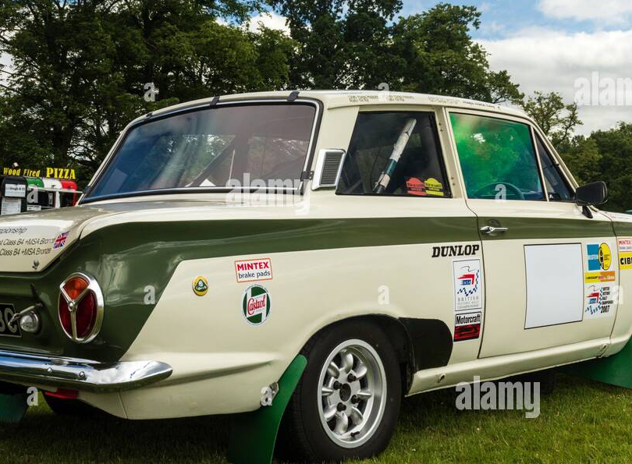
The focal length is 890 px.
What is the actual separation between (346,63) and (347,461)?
51241 mm

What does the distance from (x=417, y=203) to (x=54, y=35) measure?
3039 cm

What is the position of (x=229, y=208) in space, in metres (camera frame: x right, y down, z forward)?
(-0.39, -0.11, 4.03)

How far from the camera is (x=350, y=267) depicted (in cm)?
438

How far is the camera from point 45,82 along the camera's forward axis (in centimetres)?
3237

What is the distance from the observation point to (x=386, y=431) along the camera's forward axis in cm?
461

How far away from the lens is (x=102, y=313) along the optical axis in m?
3.54

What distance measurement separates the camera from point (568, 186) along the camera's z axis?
20.9 feet

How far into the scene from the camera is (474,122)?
568cm

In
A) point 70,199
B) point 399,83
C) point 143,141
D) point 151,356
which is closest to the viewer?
point 151,356

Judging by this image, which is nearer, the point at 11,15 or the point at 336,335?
the point at 336,335

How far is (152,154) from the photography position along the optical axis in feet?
17.3

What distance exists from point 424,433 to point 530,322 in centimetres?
93

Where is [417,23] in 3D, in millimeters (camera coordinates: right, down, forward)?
(6103, -12624, 54303)

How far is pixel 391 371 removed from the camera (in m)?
4.61

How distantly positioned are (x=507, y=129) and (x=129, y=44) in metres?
29.2

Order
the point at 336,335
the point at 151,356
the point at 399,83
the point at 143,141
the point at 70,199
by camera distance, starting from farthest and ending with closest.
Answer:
1. the point at 399,83
2. the point at 70,199
3. the point at 143,141
4. the point at 336,335
5. the point at 151,356

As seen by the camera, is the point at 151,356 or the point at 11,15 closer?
the point at 151,356

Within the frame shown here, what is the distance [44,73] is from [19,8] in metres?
2.84

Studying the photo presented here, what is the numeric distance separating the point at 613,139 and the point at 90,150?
192 ft

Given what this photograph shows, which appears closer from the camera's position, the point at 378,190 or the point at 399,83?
the point at 378,190

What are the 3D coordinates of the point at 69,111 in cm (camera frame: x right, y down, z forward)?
(-905, -442, 3227)

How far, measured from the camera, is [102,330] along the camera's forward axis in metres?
3.56
